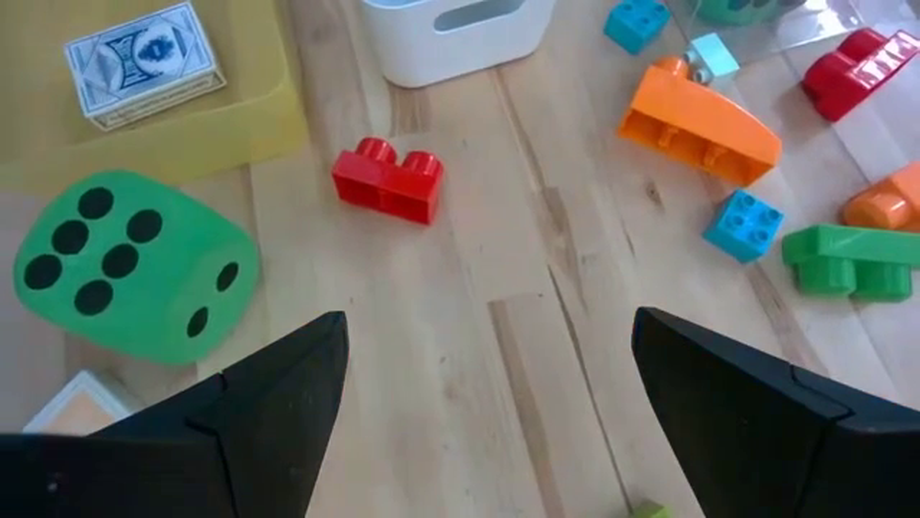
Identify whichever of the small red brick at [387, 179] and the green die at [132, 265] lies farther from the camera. The small red brick
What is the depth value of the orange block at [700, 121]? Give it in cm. 29.3 cm
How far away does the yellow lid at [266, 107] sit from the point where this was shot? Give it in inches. 10.5 in
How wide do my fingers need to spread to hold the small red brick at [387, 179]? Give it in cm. 3.8 cm
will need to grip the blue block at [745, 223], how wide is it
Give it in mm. 35 mm
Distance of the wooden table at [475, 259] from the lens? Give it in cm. 29.7 cm
